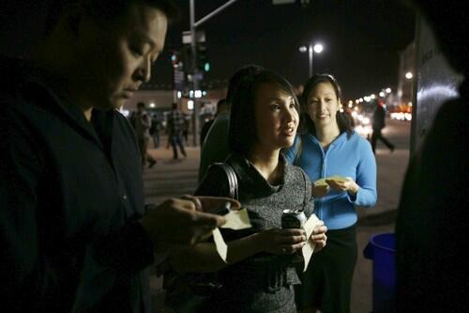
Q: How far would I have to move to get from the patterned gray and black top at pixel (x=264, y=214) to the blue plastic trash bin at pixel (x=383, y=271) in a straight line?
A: ~0.64 m
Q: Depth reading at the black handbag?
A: ~1.77 m
